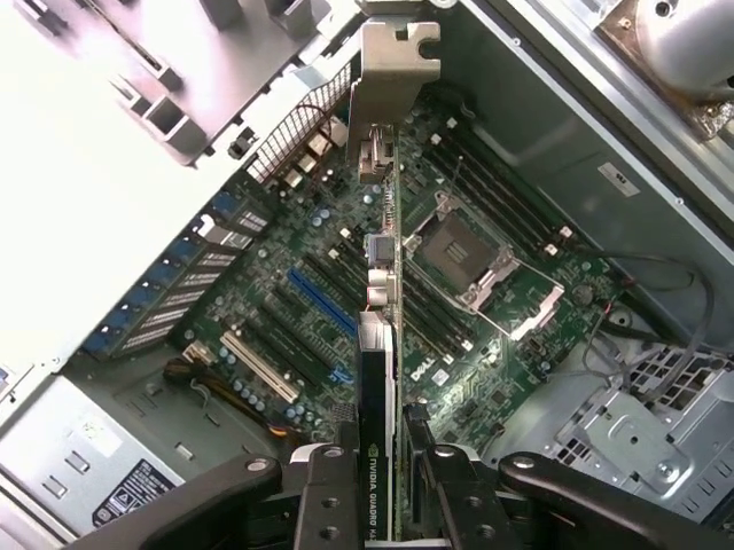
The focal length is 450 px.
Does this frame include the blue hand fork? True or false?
False.
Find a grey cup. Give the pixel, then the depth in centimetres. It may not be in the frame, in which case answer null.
null
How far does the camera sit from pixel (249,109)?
It's about 42.5 centimetres away.
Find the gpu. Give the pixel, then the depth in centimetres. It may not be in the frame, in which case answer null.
(379,377), 13.5 centimetres
